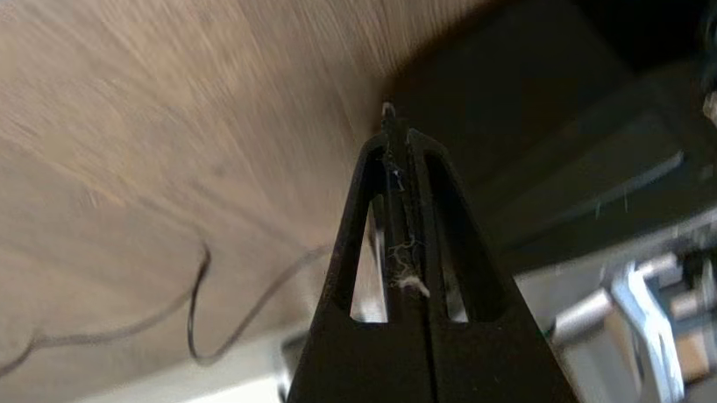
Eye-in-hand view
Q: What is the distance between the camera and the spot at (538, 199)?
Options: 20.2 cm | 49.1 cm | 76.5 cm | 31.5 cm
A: 31.5 cm
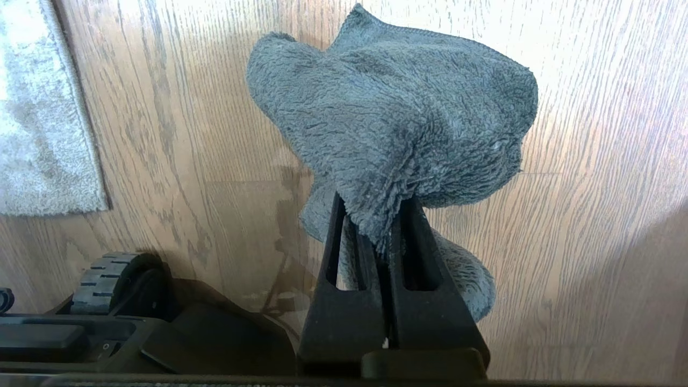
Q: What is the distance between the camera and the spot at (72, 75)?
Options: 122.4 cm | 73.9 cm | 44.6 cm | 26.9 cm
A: 44.6 cm
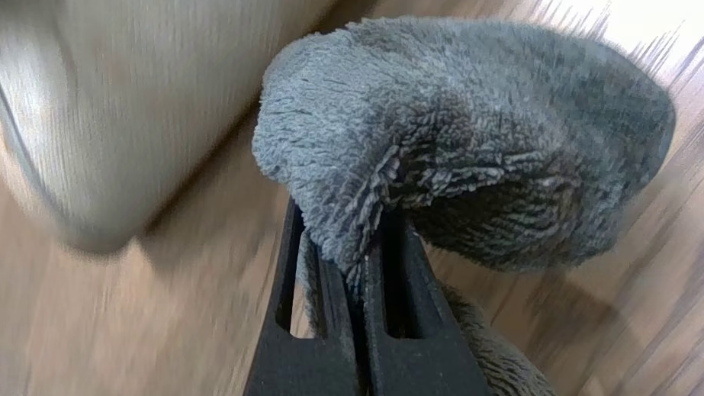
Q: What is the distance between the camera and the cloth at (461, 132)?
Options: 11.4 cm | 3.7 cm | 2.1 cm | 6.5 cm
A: 11.4 cm
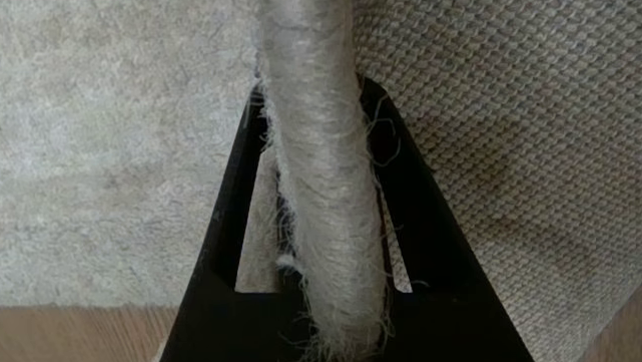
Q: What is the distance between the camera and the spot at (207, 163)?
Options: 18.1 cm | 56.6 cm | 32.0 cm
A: 32.0 cm
